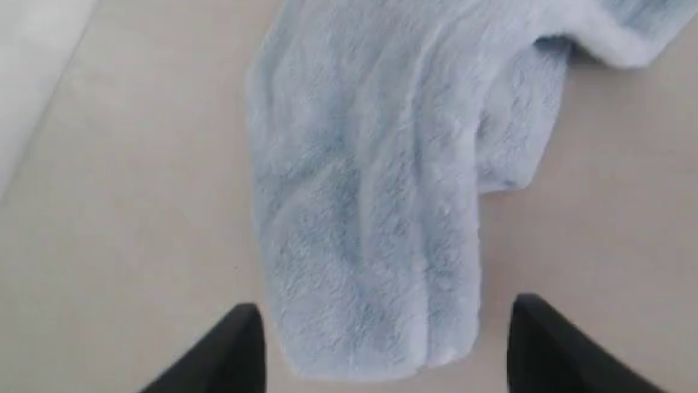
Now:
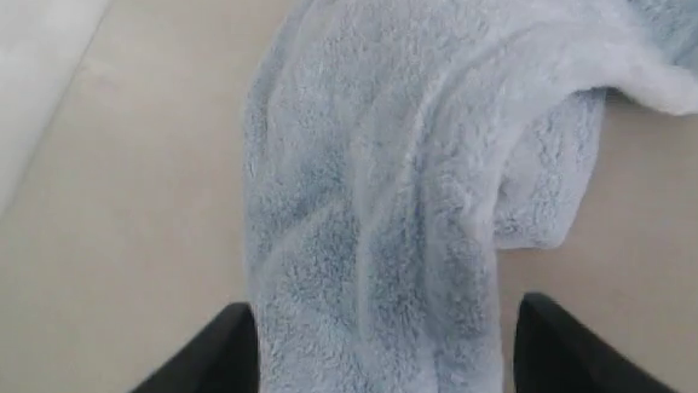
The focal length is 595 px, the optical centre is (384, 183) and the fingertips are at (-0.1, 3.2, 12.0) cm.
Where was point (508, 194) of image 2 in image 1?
[486, 132]
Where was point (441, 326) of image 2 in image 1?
[432, 242]
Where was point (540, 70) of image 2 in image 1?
[515, 17]
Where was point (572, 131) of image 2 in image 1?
[540, 85]
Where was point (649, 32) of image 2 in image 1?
out of view
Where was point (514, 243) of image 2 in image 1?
[489, 185]
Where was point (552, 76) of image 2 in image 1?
[524, 22]
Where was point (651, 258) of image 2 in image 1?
[604, 191]
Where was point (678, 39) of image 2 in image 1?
[628, 4]
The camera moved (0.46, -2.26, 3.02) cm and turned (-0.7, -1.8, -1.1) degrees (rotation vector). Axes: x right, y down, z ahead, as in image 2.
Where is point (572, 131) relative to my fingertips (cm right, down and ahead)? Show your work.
Same point in image 1: (540, 85)
Lens distortion: small
Without the rotation = (540, 85) rotated by (0.7, 1.8, 1.1) degrees = (562, 80)
Shift in y = 80 − 131 = -51 px
Pixels from centre = 80 − 183 = -103 px
Depth = (focal length × move down − pixels from centre × move ahead) / shift = (595 × (-2.26) − (-103) × 3.02) / (-51) = (-1344.7 − (-311.06)) / (-51) = -1033.64 / (-51) = 20.3 cm
Right of the camera = (x − centre x) × depth / focal length = (572 − 384) × 20.3 / 595 = 6.4 cm
Down from the camera = (y − centre y) × depth / focal length = (131 − 183) × 20.3 / 595 = -1.8 cm
From the fingertips = (right, down, depth) − fingertips = (6.4, -1.8, 20.3) − (-0.1, 3.2, 12.0) = (6.5, -5.0, 8.3) cm
Would closing now pinch that exact spot? no
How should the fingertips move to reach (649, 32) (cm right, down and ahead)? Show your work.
Same point in image 1: out of view, so can't triangulate
Depth ≈ 21.8 cm
Right of the camera = (x − centre x) × depth / focal length = (649 − 384) × 21.8 / 595 = 9.7 cm
Down from the camera = (y − centre y) × depth / focal length = (32 − 183) × 21.8 / 595 = -5.5 cm
From the fingertips = (right, down, depth) − fingertips = (9.7, -5.5, 21.8) − (-0.1, 3.2, 12.0) = (9.8, -8.7, 9.8) cm
Would closing now pinch that exact spot? no
